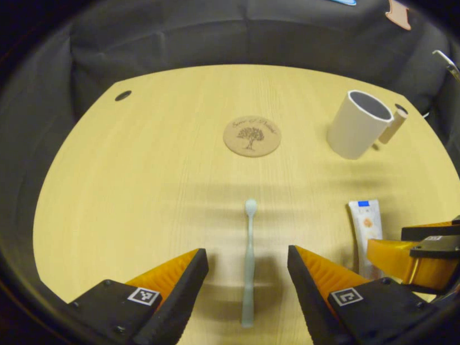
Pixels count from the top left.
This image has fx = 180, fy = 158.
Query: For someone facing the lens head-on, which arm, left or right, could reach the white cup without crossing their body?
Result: left
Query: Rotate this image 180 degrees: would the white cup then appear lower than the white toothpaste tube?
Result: yes
